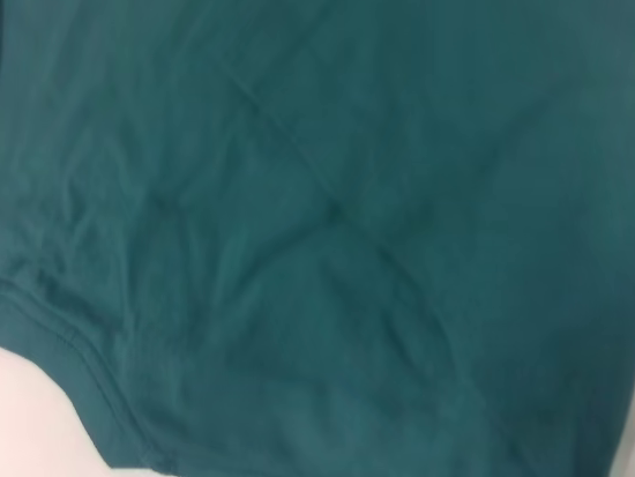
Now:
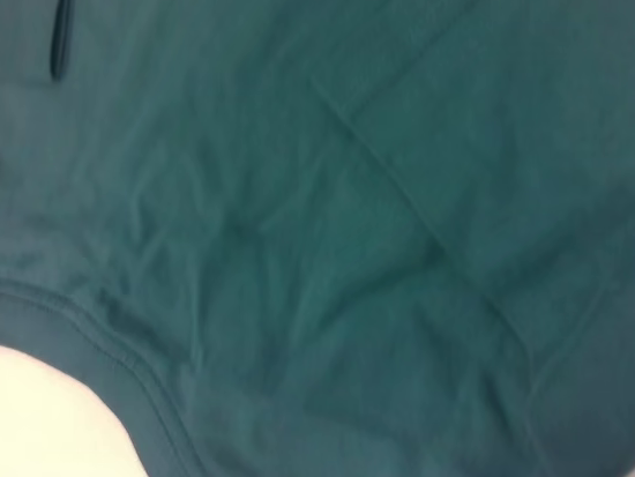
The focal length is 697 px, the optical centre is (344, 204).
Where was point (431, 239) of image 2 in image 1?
[330, 198]
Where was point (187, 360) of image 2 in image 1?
[120, 329]
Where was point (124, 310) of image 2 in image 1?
[61, 287]
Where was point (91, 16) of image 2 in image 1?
[19, 14]
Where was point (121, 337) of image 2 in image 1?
[60, 313]
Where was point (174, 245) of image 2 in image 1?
[104, 223]
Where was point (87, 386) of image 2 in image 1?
[31, 361]
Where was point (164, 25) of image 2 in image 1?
[85, 18]
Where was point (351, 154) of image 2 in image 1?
[258, 126]
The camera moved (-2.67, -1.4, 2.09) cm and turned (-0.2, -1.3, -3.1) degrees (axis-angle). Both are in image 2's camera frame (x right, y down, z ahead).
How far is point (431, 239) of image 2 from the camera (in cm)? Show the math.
In image 1: (330, 198)
Lens distortion: small
With the camera's turn undone = (330, 198) rotated by (0.2, 1.3, 3.1) degrees = (346, 195)
Disparity in x = 346 - 431 = -85 px
Pixels from centre = 346 - 344 = 2 px
Depth = (focal length · move right - pixels from centre · move ahead) / disparity = (697 · (-2.67) - 2 · 2.09) / (-85) = (-1860.99 - 4.18) / (-85) = -1865.17 / (-85) = 21.9 cm
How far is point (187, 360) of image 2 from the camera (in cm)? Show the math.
In image 1: (120, 329)
Lens distortion: small
With the camera's turn undone = (120, 329) rotated by (0.2, 1.3, 3.1) degrees = (131, 314)
Disparity in x = 131 - 187 = -56 px
Pixels from centre = 131 - 344 = -213 px
Depth = (focal length · move right - pixels from centre · move ahead) / disparity = (697 · (-2.67) - (-213) · 2.09) / (-56) = (-1860.99 - (-445.17)) / (-56) = -1415.82 / (-56) = 25.3 cm
